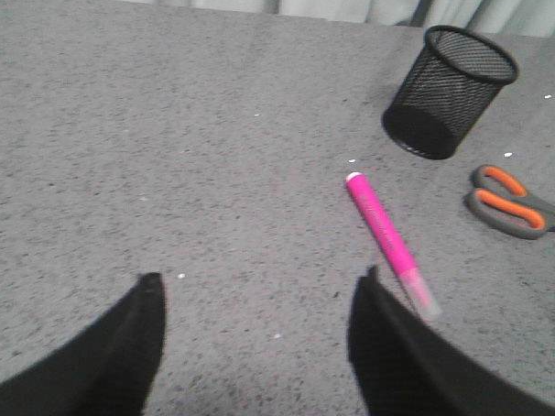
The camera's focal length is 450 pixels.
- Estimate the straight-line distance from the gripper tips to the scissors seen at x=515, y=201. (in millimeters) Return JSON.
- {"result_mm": 380}
